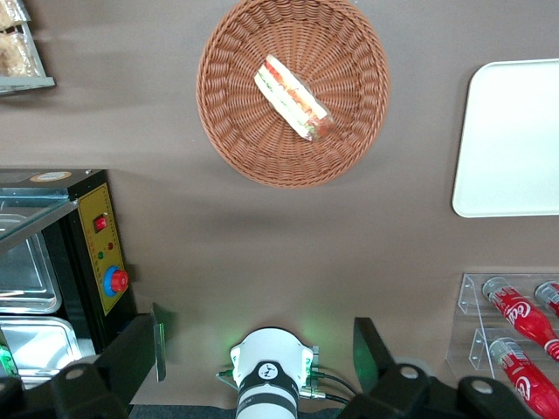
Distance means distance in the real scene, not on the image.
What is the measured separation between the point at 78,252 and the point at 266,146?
1.178 ft

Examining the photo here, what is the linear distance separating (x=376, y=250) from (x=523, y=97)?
0.357 meters

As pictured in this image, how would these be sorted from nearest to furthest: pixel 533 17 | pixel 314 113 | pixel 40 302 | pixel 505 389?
1. pixel 505 389
2. pixel 314 113
3. pixel 533 17
4. pixel 40 302

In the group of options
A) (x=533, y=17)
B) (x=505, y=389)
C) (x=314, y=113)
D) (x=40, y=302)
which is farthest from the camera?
(x=40, y=302)

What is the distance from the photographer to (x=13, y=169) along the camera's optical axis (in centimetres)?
63.0

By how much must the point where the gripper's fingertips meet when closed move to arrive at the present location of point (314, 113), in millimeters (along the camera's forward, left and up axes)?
(297, -57, 190)

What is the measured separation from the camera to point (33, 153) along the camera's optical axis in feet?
2.037

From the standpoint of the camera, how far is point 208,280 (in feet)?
2.345

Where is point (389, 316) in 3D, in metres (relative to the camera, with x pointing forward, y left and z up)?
(0.732, -0.234, -0.222)

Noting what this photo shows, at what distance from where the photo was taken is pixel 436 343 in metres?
0.755

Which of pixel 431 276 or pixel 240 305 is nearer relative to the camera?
pixel 431 276

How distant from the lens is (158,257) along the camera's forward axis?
0.697 metres

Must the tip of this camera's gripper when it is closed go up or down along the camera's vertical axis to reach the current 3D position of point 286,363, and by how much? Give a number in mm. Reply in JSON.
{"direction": "down", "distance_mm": 247}

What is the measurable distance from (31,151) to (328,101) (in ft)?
1.791

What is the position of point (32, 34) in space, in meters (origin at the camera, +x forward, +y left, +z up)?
(0.544, 0.401, 0.289)

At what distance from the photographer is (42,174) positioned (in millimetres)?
592

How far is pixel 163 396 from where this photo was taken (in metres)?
0.855

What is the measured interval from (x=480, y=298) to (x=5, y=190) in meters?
0.888

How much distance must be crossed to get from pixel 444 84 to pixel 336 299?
0.455 meters

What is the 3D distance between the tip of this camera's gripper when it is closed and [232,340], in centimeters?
66.4

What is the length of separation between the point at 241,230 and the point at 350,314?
0.302 m

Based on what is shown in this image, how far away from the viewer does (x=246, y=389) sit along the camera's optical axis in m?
0.625

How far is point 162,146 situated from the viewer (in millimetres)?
608

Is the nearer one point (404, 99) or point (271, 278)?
point (404, 99)

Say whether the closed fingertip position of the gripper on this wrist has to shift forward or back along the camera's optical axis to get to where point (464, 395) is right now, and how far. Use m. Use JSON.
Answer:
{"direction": "back", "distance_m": 0.069}

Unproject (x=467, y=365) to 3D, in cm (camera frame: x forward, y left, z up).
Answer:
(77.3, -42.7, -34.8)

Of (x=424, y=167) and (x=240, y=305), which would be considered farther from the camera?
(x=240, y=305)
